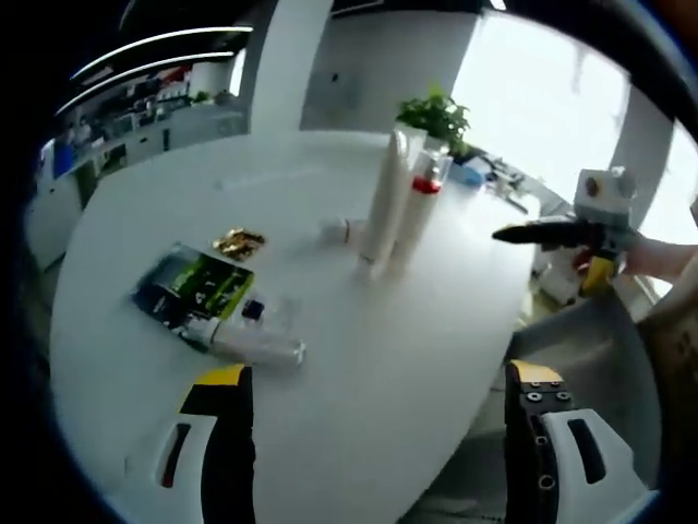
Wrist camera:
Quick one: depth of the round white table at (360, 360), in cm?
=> 21
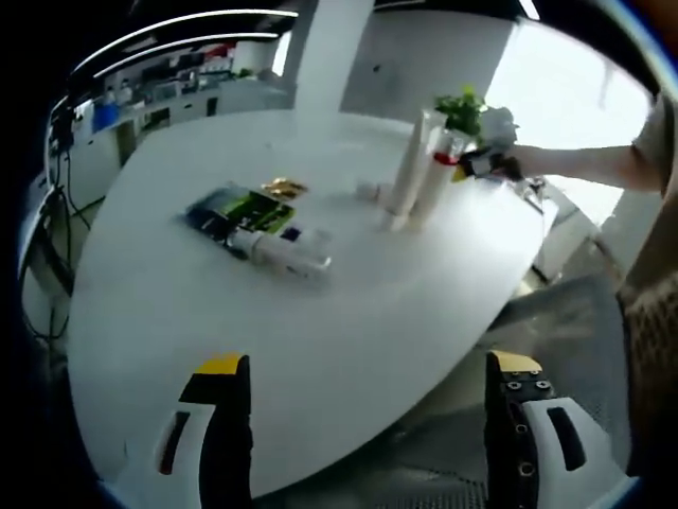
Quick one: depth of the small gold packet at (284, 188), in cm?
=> 35
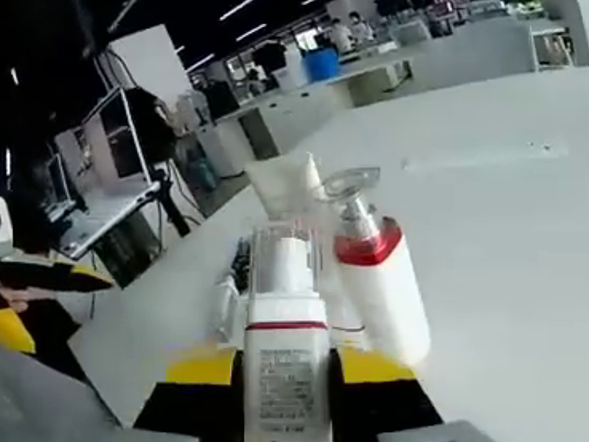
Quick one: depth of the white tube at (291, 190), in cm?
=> 22
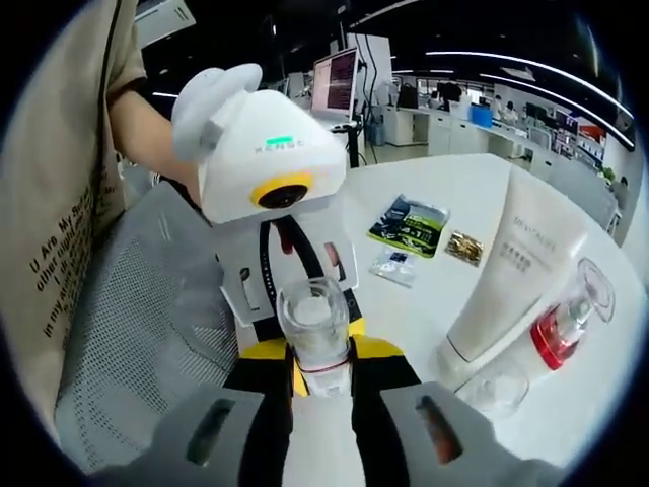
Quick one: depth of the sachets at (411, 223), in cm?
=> 35
